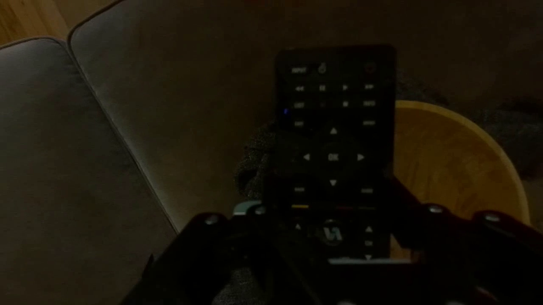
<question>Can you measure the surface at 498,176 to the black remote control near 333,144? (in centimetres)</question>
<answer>I get 30.5 cm.</answer>
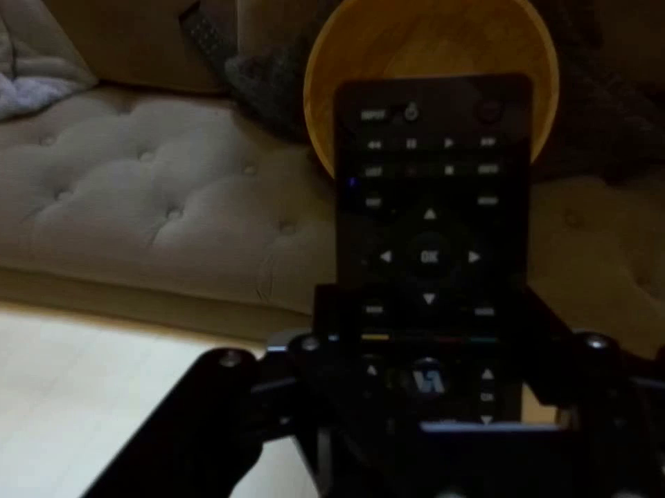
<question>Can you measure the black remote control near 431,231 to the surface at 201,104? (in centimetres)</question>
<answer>I get 78.2 cm.</answer>
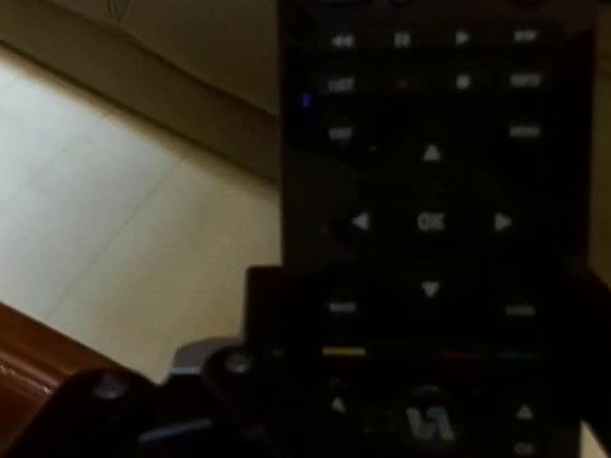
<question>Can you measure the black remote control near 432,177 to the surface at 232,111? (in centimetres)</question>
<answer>I get 59.3 cm.</answer>
